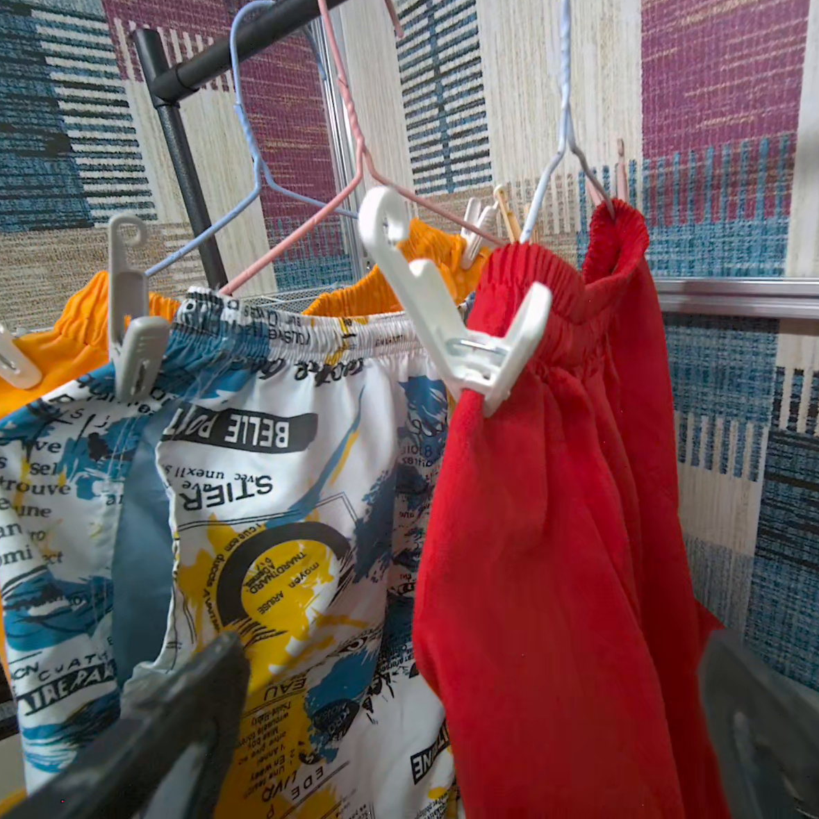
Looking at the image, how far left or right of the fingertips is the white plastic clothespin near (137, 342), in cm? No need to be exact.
The lateral offset of the white plastic clothespin near (137, 342) from the gripper fingertips is 13cm left.
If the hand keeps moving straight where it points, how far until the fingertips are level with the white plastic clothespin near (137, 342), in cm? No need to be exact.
The white plastic clothespin near (137, 342) lies ahead of the gripper tips, along the gripper axis, by 11cm.
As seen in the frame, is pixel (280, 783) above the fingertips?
No.
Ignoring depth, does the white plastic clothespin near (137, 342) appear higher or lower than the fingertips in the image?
In the image, the white plastic clothespin near (137, 342) appears higher than the fingertips.
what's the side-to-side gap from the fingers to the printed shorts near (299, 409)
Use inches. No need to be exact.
The side-to-side move that centers the gripper on the printed shorts near (299, 409) is 4in left.
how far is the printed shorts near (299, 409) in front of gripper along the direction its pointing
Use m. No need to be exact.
In the pointing direction, the distance still to close between the jaws and the printed shorts near (299, 409) is 0.16m.
